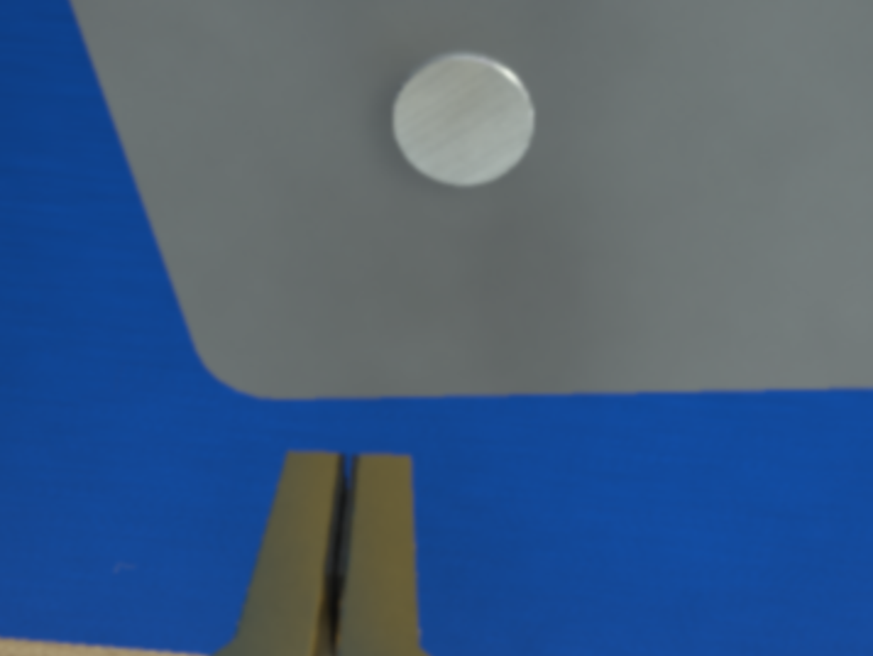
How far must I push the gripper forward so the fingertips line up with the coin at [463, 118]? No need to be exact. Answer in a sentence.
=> The remaining forward travel before the fingers are even with the coin at [463, 118] is 5 centimetres.
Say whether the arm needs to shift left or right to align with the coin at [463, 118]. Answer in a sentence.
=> Compared with the jaws, the coin at [463, 118] is off to the right.
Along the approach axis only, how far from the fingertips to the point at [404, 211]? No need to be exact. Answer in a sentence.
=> To be level with the point at [404, 211], the gripper must still advance 5 centimetres.
